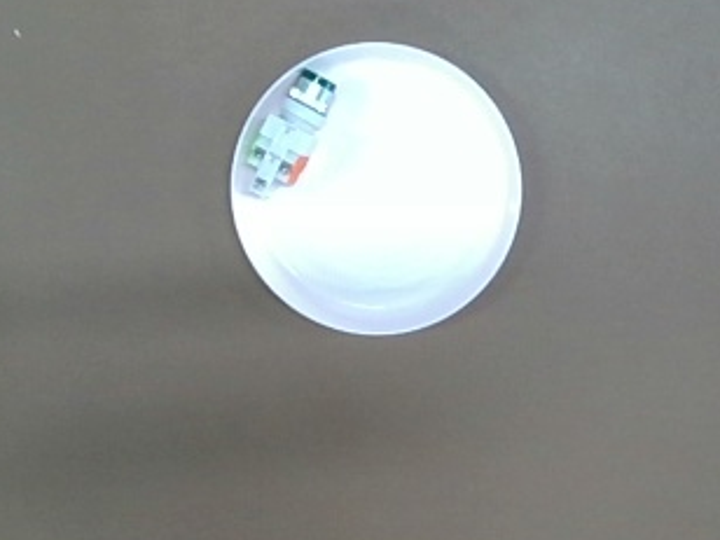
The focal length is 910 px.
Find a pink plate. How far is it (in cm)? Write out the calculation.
Pixel: (396, 209)
Opposite edges: (230, 189), (522, 189)
Size in pixels = 522 - 230 = 292 px
True size ≈ 18.6 cm
Distance from the camera = focal length * true size / size in pixels = 910 * 18.6 / 292 = 58.0 cm
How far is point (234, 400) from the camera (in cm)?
61.4
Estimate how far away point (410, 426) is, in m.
0.615
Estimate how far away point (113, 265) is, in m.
0.600
